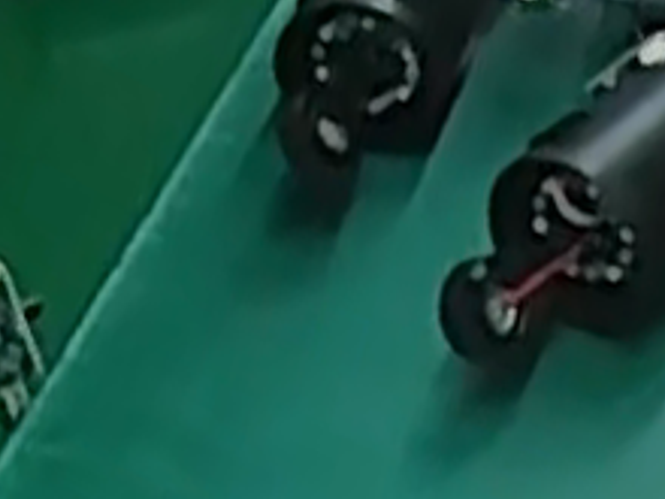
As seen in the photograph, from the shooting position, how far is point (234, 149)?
744mm

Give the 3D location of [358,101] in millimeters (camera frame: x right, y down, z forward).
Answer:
(9, -49, 733)

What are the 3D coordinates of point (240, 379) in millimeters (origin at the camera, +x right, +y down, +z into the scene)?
(-26, 36, 627)

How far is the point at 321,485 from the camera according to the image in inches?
22.96

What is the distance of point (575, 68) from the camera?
77.4 centimetres

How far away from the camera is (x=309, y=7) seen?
70.8cm

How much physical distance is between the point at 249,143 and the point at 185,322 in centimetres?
10.7

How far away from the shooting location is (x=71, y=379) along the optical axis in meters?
0.637

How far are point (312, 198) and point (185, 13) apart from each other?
21.2 centimetres

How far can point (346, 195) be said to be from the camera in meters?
0.703

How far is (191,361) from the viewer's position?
2.088ft

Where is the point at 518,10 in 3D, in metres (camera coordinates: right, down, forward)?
(0.065, -0.083, 0.769)

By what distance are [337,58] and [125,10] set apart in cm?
18.9

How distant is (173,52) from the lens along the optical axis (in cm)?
89.2

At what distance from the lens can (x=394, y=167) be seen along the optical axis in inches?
28.84
